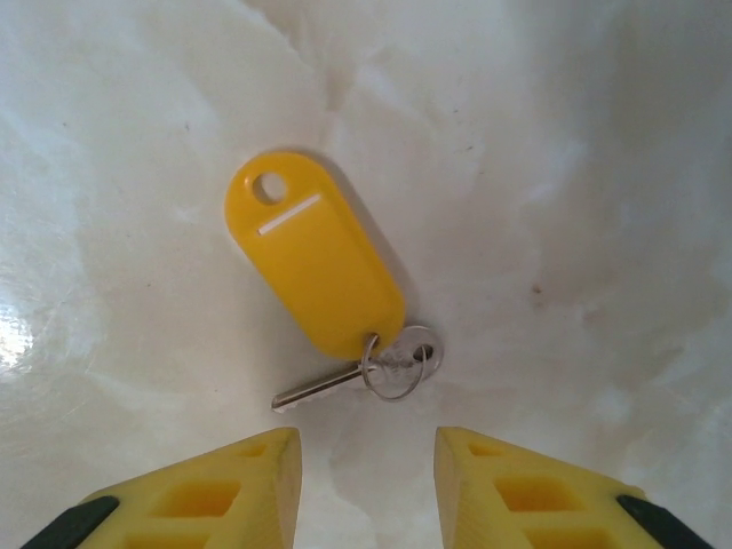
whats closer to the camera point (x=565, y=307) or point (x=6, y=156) point (x=6, y=156)
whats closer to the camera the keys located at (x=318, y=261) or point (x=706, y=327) the keys located at (x=318, y=261)
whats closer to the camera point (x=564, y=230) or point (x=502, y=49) point (x=502, y=49)
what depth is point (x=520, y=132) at 3.7 inches
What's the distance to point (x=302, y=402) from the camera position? 4.3 inches
